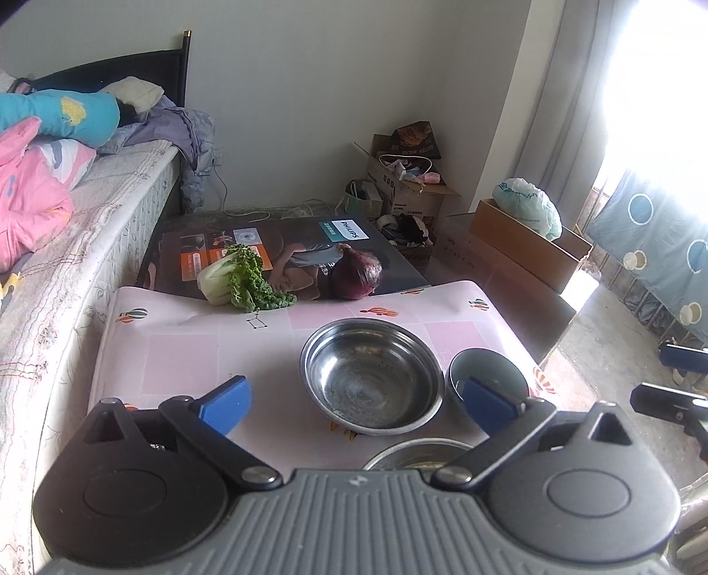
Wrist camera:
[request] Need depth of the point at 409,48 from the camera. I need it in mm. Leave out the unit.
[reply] 1350
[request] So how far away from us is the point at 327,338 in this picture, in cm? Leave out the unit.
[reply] 40.6
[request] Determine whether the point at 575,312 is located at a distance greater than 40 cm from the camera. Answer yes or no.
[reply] yes
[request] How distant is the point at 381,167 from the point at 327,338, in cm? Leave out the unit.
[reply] 141.5
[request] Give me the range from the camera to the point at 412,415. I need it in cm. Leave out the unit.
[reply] 35.9
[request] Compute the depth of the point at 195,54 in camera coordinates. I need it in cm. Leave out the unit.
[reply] 109.5
